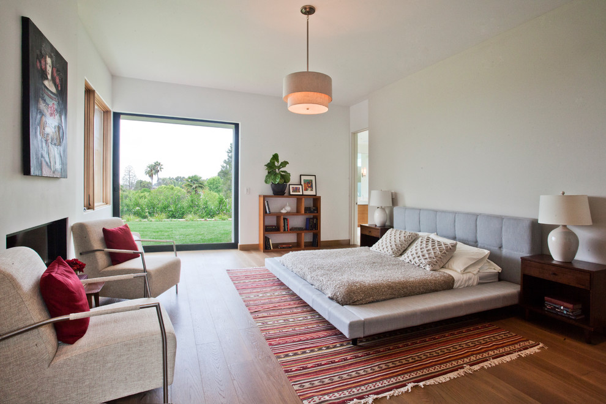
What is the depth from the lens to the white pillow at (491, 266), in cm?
316.6
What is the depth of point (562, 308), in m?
2.584
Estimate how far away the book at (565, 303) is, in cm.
258.6
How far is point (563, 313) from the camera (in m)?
2.576
